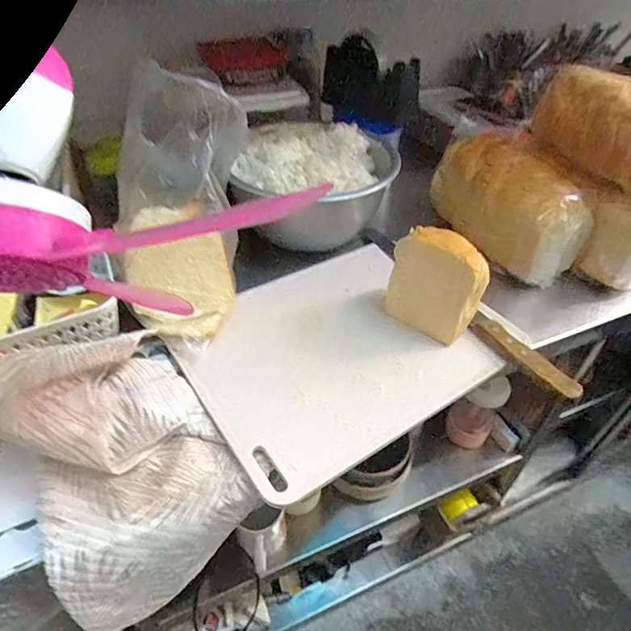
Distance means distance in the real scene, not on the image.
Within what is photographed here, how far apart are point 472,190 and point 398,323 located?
228 millimetres

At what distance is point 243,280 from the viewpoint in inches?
22.99

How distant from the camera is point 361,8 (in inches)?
23.32

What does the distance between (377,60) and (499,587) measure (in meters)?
1.195

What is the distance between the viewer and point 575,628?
1.063 m

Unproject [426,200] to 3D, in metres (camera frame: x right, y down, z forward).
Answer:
(0.176, -0.183, 0.726)

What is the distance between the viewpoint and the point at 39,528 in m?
0.357

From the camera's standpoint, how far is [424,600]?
109.7cm

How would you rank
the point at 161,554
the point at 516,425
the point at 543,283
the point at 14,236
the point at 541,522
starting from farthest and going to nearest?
the point at 541,522 > the point at 516,425 > the point at 543,283 > the point at 161,554 > the point at 14,236

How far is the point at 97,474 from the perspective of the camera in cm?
38.5

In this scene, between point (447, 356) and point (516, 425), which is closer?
point (447, 356)

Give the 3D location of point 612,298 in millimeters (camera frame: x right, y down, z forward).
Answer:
(396, -23, 608)

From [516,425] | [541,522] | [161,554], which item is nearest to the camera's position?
[161,554]

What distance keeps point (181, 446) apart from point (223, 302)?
0.526 feet

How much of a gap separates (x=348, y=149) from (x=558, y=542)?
1.178 meters

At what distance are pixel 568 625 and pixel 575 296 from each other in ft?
2.995

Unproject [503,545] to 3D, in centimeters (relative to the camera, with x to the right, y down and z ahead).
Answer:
(49.7, 60.7, 120.4)

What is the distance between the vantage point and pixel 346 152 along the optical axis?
25.02 inches

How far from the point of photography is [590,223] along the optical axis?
22.23 inches

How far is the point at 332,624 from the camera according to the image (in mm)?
1048

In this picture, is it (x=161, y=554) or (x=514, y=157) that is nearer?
(x=161, y=554)

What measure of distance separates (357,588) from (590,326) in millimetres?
784

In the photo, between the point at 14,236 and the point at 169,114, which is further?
the point at 169,114
